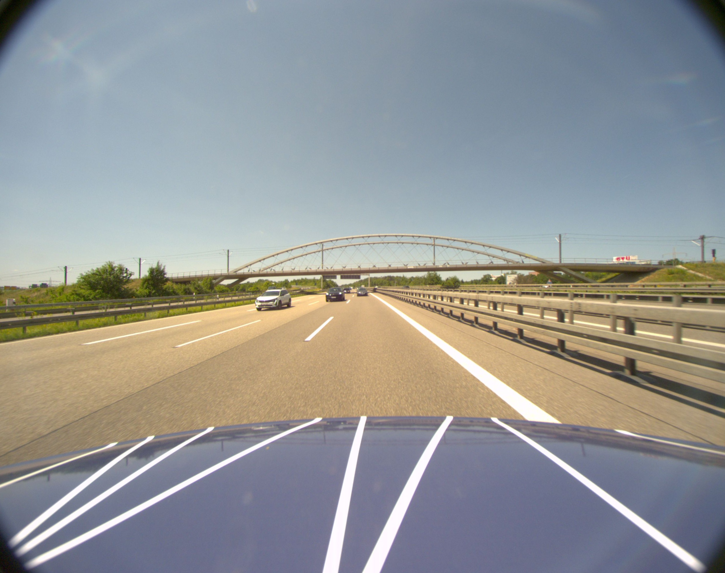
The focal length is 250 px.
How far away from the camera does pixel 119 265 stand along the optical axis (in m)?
35.3

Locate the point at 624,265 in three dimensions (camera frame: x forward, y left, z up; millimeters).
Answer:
(55399, -56623, 5270)

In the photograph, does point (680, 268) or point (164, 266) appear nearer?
point (164, 266)

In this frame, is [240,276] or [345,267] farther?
[240,276]

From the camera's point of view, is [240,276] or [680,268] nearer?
[680,268]

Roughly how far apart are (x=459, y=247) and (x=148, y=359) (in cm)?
7075

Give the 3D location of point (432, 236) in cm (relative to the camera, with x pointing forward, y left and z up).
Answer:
(6104, -1634, 1257)

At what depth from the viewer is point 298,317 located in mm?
14717

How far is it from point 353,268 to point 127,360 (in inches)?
2241

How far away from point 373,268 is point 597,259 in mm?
48931

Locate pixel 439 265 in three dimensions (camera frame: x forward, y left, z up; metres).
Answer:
(59.59, -17.69, 5.61)

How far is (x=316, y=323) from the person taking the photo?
11.8 m

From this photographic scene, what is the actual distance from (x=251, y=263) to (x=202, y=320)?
57.4 meters

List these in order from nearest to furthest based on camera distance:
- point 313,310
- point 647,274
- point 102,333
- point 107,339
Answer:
1. point 107,339
2. point 102,333
3. point 313,310
4. point 647,274

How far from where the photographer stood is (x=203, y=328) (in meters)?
12.1

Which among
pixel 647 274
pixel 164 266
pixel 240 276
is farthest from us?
pixel 240 276

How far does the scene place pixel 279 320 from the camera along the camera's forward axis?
14.0 metres

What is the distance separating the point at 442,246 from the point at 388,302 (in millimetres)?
51556

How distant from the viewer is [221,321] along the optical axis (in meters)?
14.8

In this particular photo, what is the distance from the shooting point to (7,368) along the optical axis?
6380 millimetres

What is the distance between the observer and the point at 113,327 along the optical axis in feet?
44.9

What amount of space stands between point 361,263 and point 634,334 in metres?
56.2

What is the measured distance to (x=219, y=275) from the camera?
7287cm
